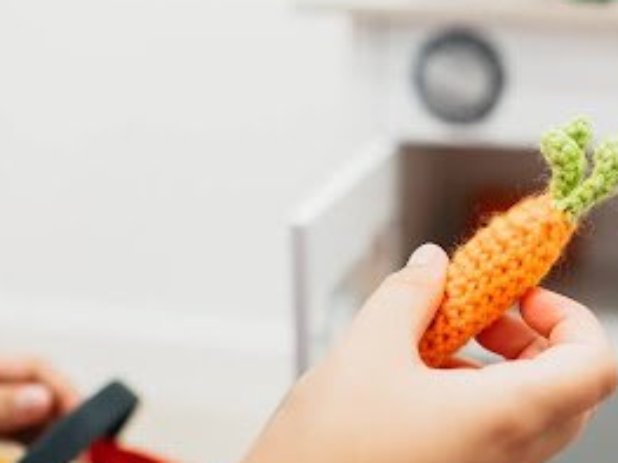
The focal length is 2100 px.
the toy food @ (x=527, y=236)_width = 2.3 cm
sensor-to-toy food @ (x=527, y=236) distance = 64.6 cm
